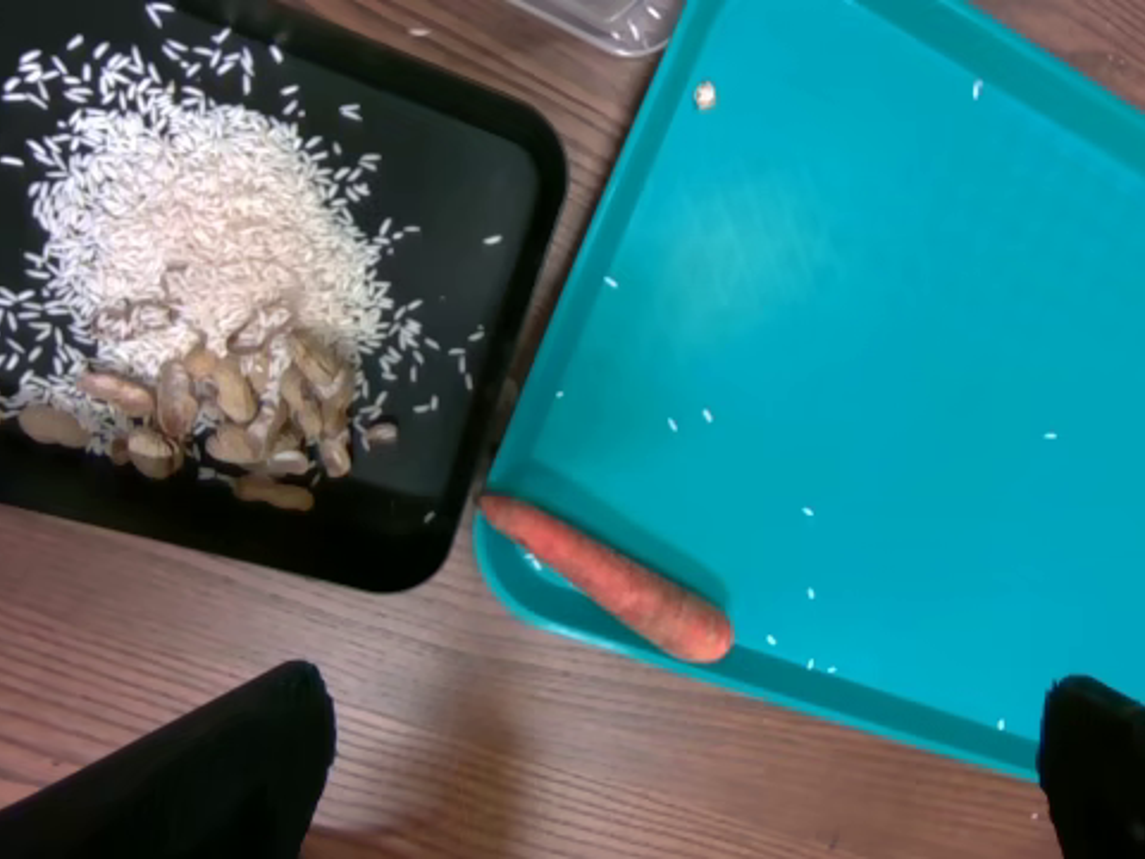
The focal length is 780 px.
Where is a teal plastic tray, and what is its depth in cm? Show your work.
Position in the image: (960, 344)
Endpoints: (834, 717), (1099, 88)
Size in the image = sqrt((1099 - 834)^2 + (717 - 88)^2) = 683 px
Real size: about 30.1 cm
Distance = focal length * real size / size in the image = 780 * 30.1 / 683 = 34.4 cm
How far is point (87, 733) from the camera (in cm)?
32.2
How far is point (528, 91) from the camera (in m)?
0.29
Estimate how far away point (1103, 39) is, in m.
0.33
